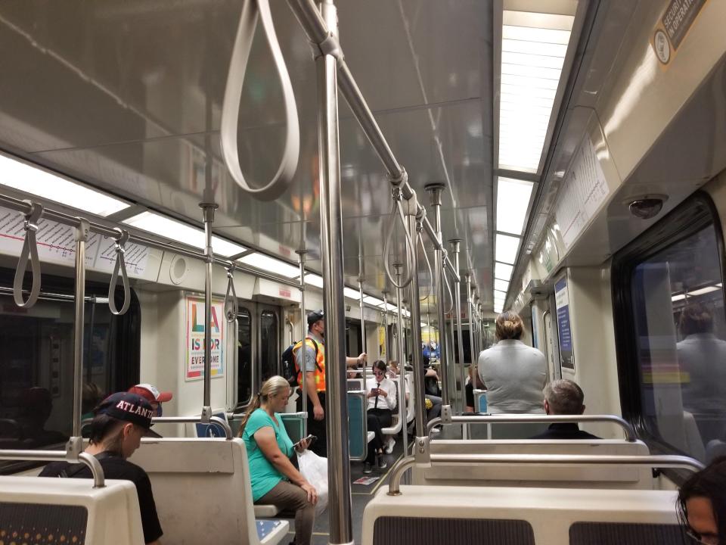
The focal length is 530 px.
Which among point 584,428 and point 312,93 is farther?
point 584,428

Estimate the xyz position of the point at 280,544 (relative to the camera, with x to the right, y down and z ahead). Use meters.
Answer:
(-0.57, 1.88, 3.67)

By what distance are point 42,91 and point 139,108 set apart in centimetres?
35

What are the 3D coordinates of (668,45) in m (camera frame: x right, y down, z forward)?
(0.81, -0.60, 1.40)

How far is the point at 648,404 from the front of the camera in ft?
11.5

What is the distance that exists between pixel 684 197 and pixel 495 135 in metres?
0.88

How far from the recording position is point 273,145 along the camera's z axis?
2672 mm

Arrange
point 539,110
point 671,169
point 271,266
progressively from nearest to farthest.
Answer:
point 671,169, point 539,110, point 271,266

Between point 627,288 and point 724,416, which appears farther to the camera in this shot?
point 627,288

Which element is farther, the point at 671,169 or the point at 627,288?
the point at 627,288

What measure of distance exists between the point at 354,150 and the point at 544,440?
168 cm

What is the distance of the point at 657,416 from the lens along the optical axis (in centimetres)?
336

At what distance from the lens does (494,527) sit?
3.59ft

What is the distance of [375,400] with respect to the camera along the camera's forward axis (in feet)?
22.0

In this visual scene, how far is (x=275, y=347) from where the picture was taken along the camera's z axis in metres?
7.14

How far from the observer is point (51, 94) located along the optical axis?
2107mm

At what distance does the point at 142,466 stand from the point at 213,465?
0.37 metres

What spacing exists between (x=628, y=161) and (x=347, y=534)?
168cm

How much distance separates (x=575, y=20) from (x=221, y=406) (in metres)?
5.01

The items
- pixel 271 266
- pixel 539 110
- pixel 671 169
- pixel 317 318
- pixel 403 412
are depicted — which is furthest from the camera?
pixel 271 266

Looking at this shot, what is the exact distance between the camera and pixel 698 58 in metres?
1.25

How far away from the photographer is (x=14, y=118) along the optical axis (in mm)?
2324

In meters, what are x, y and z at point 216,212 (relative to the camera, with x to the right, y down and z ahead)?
(-1.09, -0.45, 3.96)
